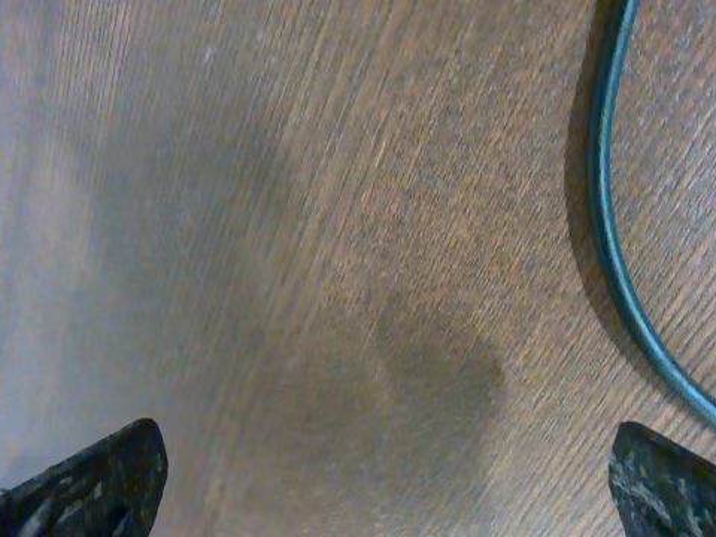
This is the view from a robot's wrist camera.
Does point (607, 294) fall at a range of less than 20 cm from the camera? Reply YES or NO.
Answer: YES.
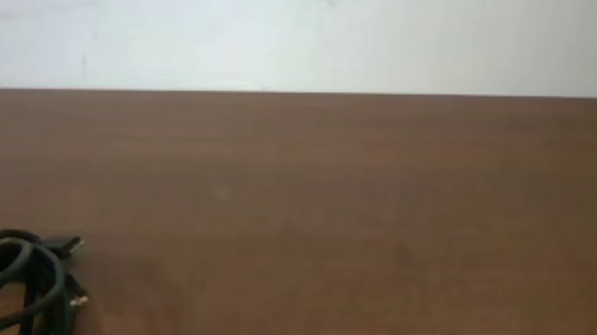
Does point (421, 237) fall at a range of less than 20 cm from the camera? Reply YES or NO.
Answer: NO.
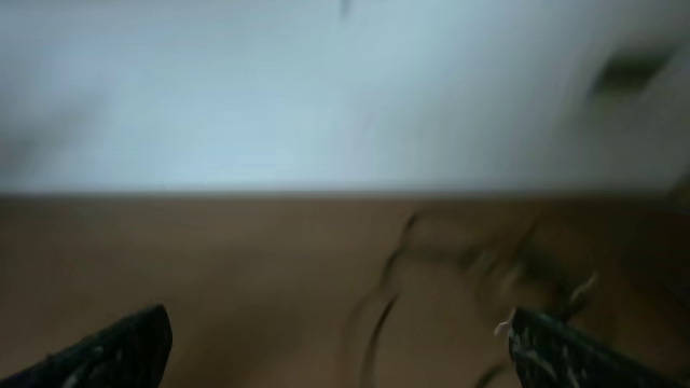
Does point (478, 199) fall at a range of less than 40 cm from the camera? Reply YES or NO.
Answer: NO.
